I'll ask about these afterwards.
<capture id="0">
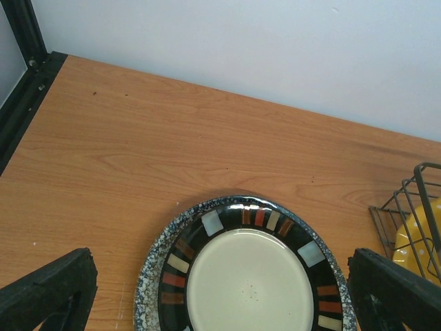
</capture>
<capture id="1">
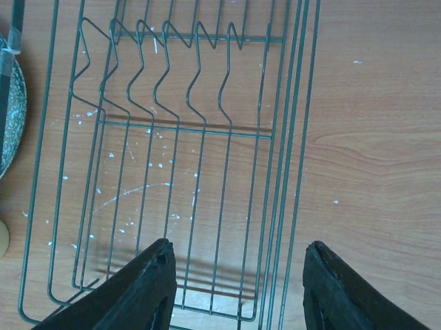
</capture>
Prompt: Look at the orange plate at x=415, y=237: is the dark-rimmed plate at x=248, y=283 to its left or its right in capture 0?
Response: Left

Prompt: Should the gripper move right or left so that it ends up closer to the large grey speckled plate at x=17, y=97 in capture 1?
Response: Left

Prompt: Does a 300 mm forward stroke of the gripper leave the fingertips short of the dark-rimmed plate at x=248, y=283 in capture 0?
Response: No

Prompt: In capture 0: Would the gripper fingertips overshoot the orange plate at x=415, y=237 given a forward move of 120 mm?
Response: No

